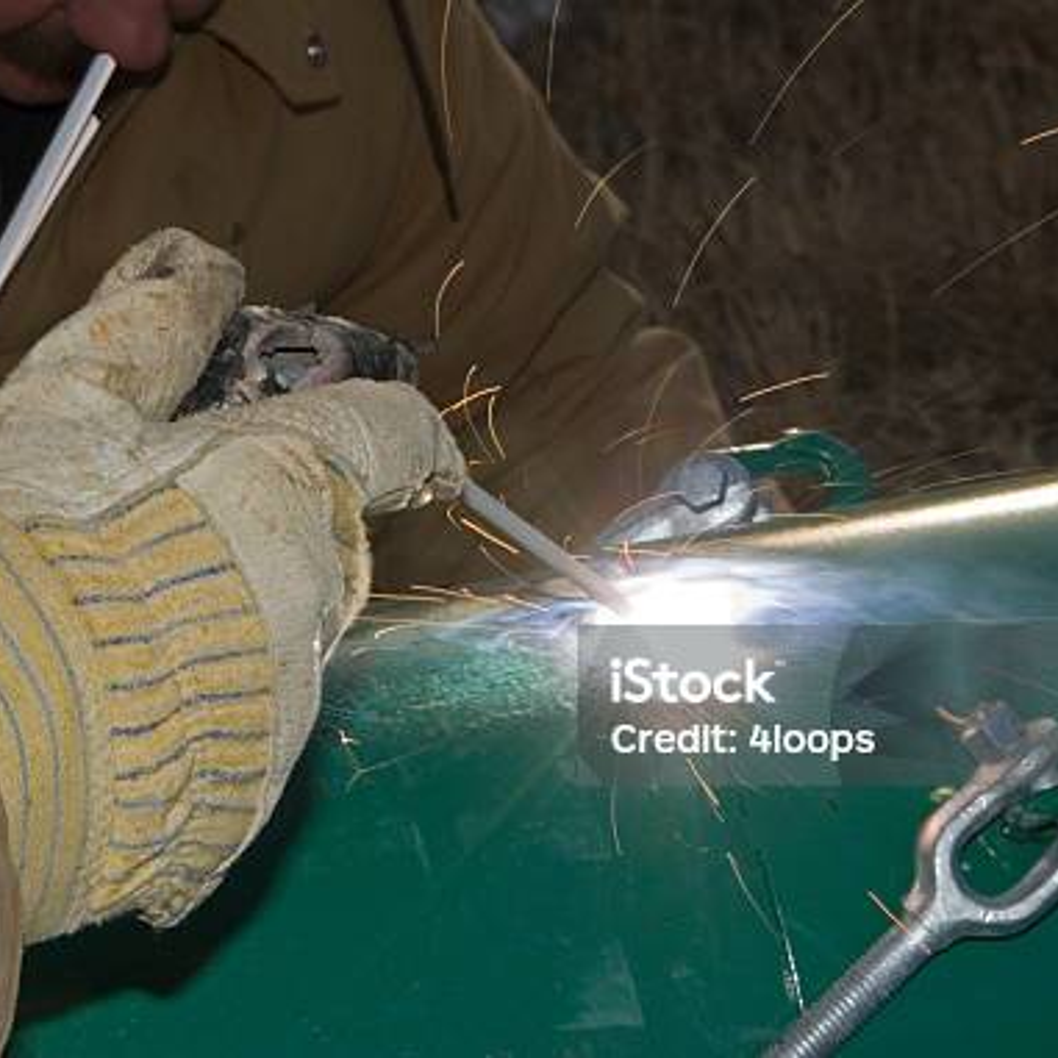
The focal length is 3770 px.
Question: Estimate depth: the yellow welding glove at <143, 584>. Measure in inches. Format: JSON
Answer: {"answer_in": 42.7}

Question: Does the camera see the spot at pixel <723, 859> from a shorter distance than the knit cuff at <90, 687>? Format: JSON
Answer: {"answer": false}

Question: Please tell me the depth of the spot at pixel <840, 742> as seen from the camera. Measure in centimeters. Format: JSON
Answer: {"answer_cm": 124.8}

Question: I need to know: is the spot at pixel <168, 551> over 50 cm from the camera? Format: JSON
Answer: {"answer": true}

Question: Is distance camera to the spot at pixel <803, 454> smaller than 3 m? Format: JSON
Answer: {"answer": true}

